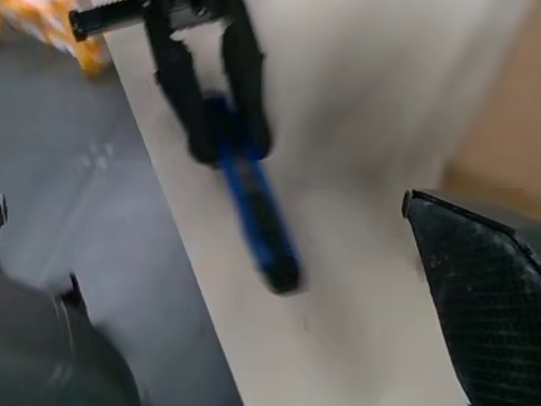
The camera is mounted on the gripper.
distance from camera to pixel (500,270), in centimeters? Leave out the unit.
8.1

Can you tell me which is farther away, pixel (520,203) or pixel (263,76)?
pixel (263,76)

Looking at this photo, would you say pixel (331,188) is nearer to the camera than pixel (531,326)? (yes/no)
no

Using depth, how far is pixel (520,203) from pixel (331,188), in centimeters? Leave out the unit.
8.2

Please compare pixel (33,316) and pixel (372,165) and say which is nearer to the camera.
pixel (372,165)

Distance between pixel (500,270) and pixel (531,326) please
(Unit: centimeters) Leave out the unit.
0.8

